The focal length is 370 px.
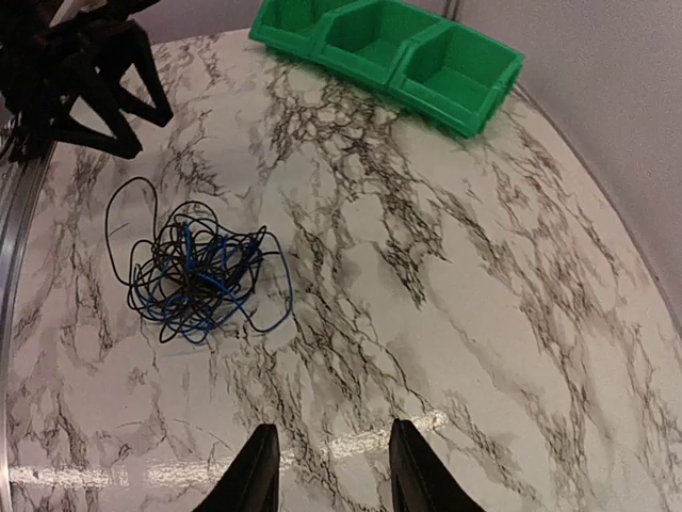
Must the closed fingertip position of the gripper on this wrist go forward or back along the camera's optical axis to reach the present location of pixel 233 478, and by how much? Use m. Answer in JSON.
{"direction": "back", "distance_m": 0.027}

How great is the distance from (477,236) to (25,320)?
45.0 centimetres

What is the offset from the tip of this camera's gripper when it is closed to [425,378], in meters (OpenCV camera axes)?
(0.071, 0.045, 0.174)

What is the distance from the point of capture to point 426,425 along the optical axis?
248 mm

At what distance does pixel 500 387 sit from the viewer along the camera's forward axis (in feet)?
0.867

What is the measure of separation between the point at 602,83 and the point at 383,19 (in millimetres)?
350

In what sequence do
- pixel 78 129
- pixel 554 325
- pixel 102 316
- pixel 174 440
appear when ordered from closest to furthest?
1. pixel 78 129
2. pixel 174 440
3. pixel 102 316
4. pixel 554 325

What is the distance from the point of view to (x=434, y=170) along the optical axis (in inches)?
15.20

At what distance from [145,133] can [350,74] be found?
26.7cm

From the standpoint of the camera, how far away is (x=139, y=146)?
0.216m

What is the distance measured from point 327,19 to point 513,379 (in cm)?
47.0

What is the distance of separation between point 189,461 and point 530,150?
0.503 m

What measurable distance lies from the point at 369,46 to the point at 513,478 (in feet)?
1.948

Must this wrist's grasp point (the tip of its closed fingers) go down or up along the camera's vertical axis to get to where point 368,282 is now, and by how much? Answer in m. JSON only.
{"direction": "up", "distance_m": 0.027}

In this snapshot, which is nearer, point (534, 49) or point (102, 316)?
point (102, 316)

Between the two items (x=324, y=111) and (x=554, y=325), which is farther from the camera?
(x=324, y=111)

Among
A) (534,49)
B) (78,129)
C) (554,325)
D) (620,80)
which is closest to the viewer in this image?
(78,129)

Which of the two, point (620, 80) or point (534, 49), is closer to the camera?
point (620, 80)

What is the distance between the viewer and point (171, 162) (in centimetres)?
37.0

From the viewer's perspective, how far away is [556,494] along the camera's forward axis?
21.5 cm

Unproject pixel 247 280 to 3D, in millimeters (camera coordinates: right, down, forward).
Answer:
(-70, 22, 300)

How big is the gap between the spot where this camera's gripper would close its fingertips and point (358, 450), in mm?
169

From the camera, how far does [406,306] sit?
299 millimetres

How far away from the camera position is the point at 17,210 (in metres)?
0.327

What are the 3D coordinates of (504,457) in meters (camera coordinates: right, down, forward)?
(0.134, 0.158, 0.235)

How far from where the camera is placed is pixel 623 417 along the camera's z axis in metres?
0.247

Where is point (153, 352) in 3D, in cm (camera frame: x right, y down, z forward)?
(-14.2, 7.9, 26.3)
